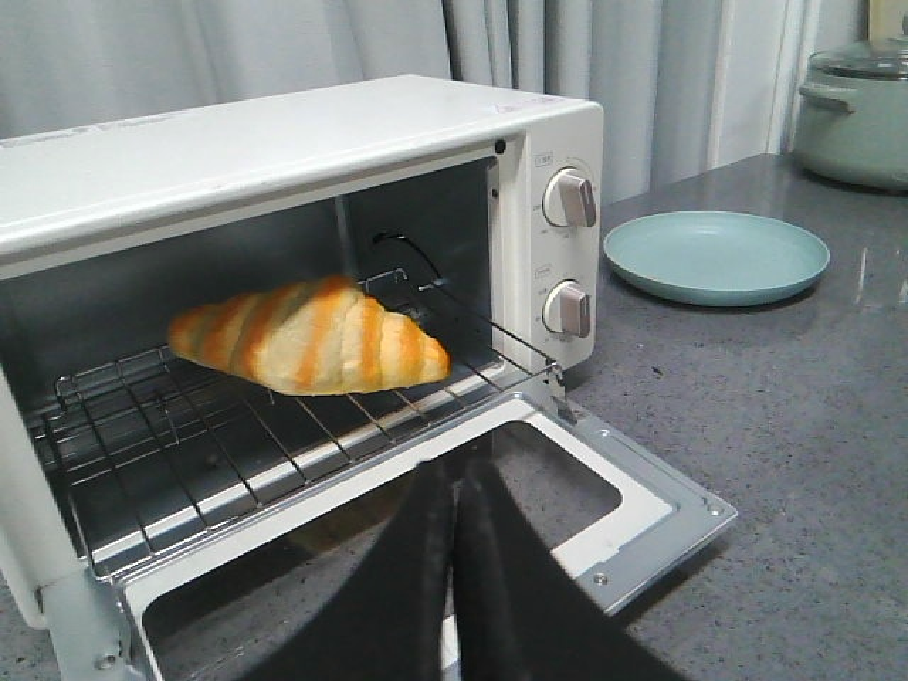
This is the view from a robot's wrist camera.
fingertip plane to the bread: 24 centimeters.
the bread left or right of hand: Left.
